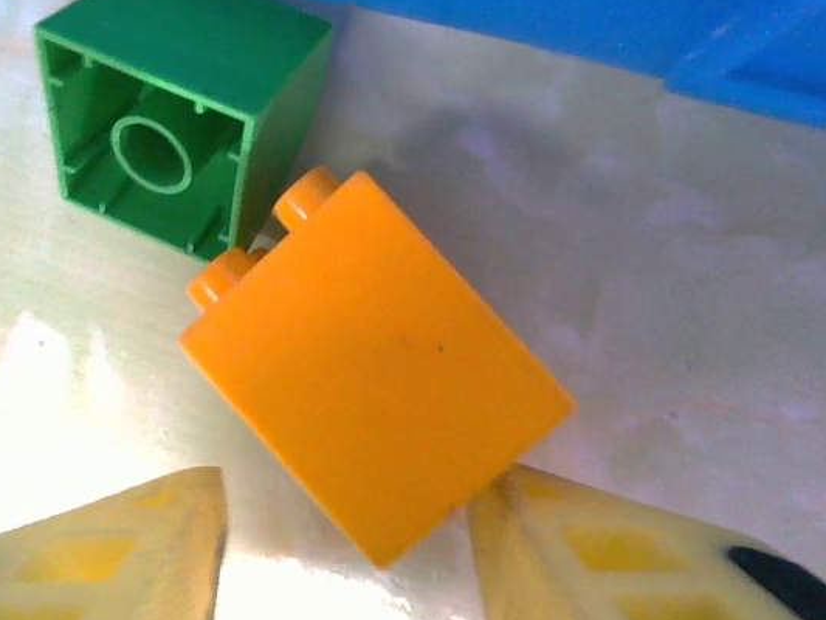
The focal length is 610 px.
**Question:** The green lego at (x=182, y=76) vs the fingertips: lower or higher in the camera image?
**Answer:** higher

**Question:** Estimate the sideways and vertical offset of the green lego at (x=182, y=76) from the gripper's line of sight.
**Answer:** left: 22 mm / up: 60 mm

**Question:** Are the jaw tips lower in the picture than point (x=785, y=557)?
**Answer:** no

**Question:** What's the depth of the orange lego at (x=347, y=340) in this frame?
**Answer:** approximately 72 mm

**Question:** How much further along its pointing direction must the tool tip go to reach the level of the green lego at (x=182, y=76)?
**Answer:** approximately 11 mm

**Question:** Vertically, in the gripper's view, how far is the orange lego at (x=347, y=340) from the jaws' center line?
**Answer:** up: 32 mm

